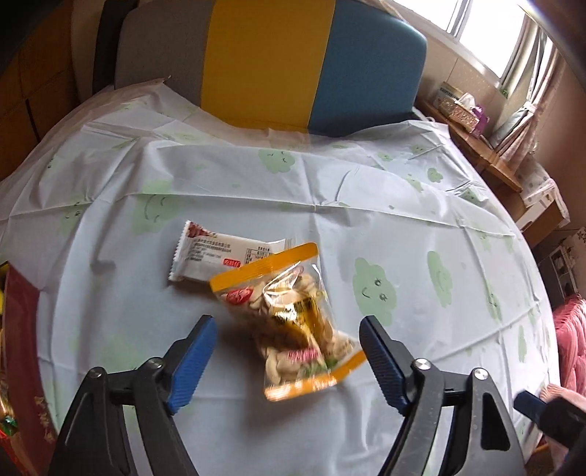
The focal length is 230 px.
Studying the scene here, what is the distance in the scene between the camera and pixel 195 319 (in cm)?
14.7

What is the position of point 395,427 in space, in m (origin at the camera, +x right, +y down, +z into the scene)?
(0.087, 0.138, 0.127)

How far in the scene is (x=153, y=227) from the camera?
172 millimetres

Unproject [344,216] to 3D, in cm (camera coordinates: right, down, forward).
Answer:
(5.8, -4.0, 22.6)

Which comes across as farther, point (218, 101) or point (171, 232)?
point (218, 101)

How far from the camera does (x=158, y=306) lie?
0.470ft

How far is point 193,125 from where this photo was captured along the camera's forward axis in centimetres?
44.7

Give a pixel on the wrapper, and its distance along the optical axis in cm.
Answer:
(209, 256), 16.0 cm

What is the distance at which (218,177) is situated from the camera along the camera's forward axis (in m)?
0.219

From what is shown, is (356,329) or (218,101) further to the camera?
(218,101)

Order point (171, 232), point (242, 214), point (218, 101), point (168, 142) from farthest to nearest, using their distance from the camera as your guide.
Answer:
point (218, 101), point (168, 142), point (242, 214), point (171, 232)

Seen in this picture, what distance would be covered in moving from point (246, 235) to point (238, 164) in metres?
0.100

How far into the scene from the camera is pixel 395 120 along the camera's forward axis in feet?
2.124

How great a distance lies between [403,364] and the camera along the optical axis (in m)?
0.072

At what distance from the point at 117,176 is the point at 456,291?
16.49 inches

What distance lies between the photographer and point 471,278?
0.227 meters

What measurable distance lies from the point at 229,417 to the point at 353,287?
0.468 ft

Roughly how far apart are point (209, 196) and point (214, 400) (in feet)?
0.572
